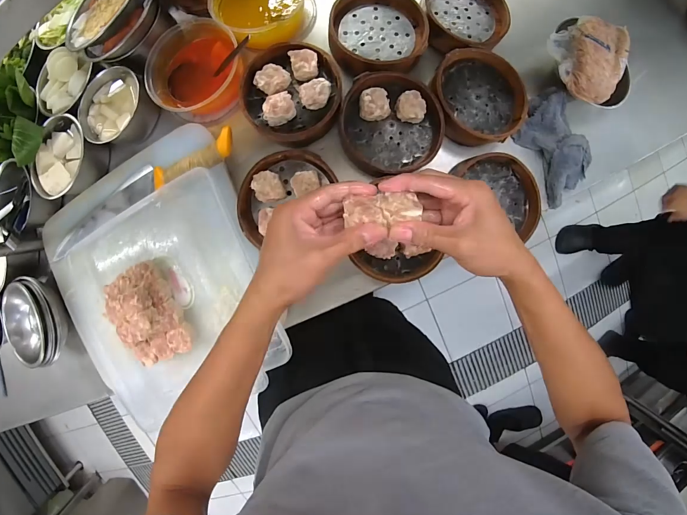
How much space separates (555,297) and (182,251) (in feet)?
1.609

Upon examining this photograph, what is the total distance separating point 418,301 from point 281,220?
113.0 cm

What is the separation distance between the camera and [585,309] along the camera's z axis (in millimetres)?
1395

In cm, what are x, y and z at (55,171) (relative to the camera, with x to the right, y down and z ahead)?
(-46.1, -13.2, 43.6)

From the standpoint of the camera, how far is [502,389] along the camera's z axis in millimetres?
1415

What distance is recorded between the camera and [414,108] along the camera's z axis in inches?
17.71

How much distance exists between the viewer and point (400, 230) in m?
0.323

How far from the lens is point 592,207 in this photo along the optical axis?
1.342 meters

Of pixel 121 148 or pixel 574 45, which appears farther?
pixel 121 148

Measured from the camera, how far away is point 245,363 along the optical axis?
32.9cm

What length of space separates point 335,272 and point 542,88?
19.62 inches

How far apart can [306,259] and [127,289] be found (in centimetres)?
33.2

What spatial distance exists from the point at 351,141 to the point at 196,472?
0.445 m

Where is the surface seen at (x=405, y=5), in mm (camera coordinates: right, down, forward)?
(89, -375, 445)

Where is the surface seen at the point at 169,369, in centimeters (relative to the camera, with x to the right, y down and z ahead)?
(-27.2, 17.6, 50.7)

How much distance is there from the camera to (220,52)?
47.1 cm

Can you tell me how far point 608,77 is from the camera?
1.352ft

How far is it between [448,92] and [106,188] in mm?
558

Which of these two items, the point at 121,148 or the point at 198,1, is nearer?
the point at 198,1

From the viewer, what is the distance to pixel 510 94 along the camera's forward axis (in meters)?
0.489
